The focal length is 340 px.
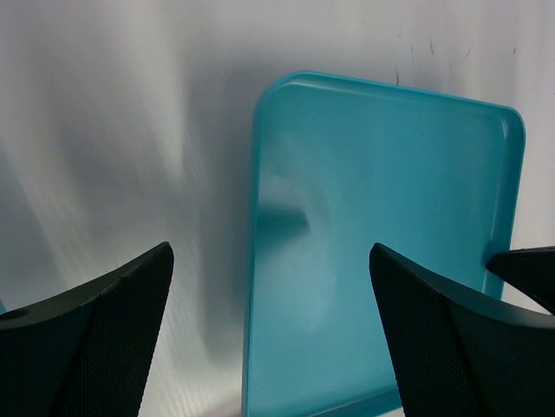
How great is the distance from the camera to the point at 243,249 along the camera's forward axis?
0.198 m

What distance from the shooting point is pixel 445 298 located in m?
0.086

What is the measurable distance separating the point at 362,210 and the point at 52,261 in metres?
0.157

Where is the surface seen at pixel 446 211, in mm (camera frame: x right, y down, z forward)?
(109, 1, 220)

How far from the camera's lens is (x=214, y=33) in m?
0.165

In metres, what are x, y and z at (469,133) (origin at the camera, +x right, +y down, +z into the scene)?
(0.122, -0.049, 0.216)

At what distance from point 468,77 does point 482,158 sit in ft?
0.293

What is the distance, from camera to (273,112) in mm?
164

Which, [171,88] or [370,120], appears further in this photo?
[370,120]

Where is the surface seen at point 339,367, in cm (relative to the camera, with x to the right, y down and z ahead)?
(3.8, 9.7, 20.9)

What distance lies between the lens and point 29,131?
136mm

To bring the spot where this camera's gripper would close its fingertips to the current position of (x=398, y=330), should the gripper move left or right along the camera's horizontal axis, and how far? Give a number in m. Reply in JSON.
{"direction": "right", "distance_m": 0.044}

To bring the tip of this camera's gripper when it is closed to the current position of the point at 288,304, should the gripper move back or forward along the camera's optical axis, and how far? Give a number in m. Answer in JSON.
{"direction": "forward", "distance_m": 0.036}

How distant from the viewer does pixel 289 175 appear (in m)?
0.172

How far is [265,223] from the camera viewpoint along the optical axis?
6.75 inches

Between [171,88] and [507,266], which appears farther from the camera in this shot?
[507,266]

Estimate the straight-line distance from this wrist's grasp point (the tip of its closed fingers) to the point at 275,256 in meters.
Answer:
0.028

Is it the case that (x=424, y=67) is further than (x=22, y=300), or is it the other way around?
(x=424, y=67)

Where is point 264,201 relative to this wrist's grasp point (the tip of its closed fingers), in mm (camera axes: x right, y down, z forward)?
(-3, -22, 20)

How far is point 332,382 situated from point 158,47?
208mm

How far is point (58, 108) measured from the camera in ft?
0.455

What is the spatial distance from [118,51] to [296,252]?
0.411 feet

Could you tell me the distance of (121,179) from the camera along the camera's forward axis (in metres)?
0.157

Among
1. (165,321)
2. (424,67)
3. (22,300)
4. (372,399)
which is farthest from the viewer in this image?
(424,67)

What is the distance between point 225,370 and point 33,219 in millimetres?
137

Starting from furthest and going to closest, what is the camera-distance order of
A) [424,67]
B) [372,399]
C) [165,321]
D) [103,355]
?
1. [424,67]
2. [372,399]
3. [165,321]
4. [103,355]

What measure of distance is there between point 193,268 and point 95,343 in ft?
0.331
